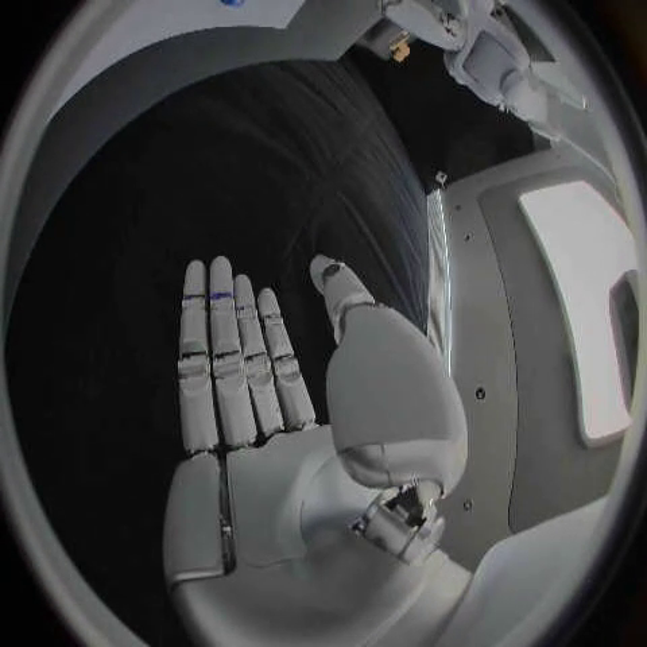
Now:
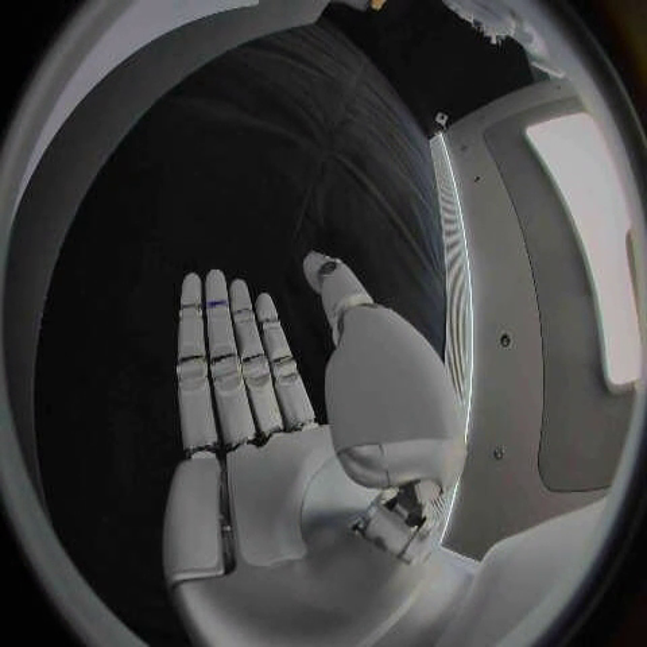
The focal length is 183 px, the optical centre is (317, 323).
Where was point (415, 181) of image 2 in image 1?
[408, 231]
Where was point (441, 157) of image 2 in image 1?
[436, 213]
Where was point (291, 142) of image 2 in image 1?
[297, 167]
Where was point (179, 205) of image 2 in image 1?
[181, 196]
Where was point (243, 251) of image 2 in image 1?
[232, 258]
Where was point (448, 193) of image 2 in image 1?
[438, 249]
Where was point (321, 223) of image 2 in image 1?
[312, 250]
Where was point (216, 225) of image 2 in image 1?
[211, 226]
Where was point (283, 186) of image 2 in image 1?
[282, 207]
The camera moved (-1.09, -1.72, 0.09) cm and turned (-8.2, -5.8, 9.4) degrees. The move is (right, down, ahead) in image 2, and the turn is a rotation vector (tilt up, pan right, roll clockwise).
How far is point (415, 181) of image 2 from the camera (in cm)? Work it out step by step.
Same point in image 1: (408, 231)
Lens distortion: too large to triangulate
Depth by eye ≈ 117.0 cm
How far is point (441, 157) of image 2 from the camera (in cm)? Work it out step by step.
Same point in image 1: (436, 213)
Lens distortion: too large to triangulate
Depth by eye ≈ 150.2 cm
